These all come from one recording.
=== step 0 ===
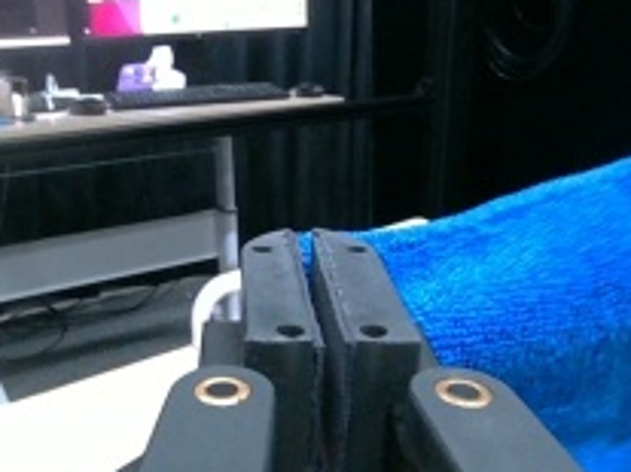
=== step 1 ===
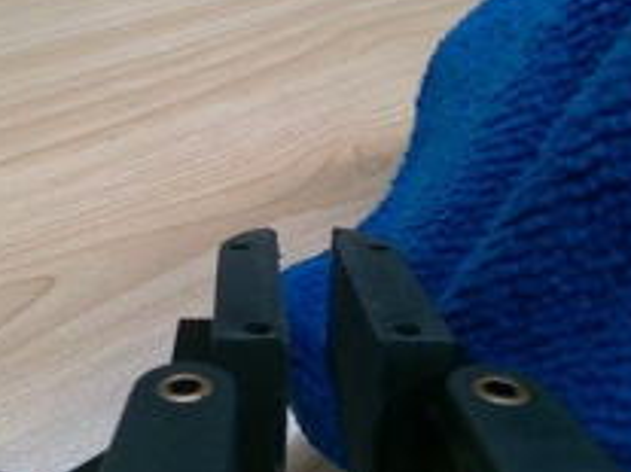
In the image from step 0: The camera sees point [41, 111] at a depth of 1.42 m.
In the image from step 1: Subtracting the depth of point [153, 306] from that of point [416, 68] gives 0.09 m.
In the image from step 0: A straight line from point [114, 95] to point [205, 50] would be 0.53 m long.
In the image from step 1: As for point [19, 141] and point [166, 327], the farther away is point [19, 141].
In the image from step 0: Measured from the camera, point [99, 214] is 2.15 m away.
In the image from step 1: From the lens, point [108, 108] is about 0.22 m away.
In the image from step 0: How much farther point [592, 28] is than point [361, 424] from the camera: 1.35 m.
